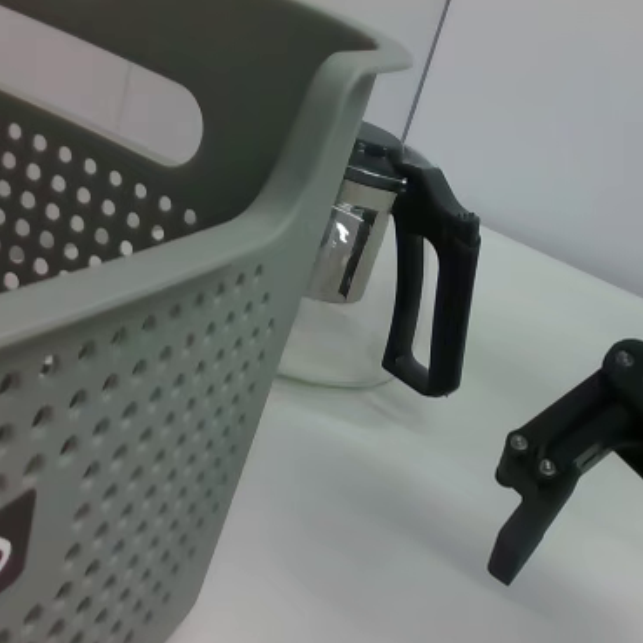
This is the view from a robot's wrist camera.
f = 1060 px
Depth estimate for the black handle at pixel (x=429, y=215), please. I need it in cm.

49.7 centimetres

Looking at this picture, how long is the black handle at pixel (x=429, y=215), in cm?

10.8 centimetres

